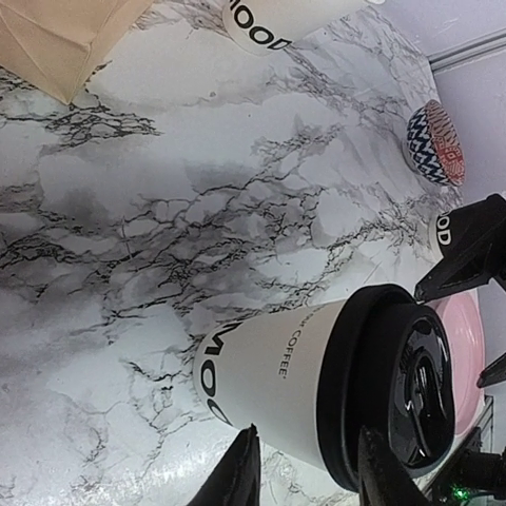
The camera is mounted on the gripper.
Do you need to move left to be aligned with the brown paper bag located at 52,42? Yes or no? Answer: yes
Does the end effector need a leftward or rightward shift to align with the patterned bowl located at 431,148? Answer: right
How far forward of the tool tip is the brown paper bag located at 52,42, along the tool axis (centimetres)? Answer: 7.4 cm
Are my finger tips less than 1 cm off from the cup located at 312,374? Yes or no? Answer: no
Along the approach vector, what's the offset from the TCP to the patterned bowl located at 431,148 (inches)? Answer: 13.1 in
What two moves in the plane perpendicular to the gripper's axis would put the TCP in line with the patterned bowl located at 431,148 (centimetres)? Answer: right 14.1 cm; up 4.7 cm
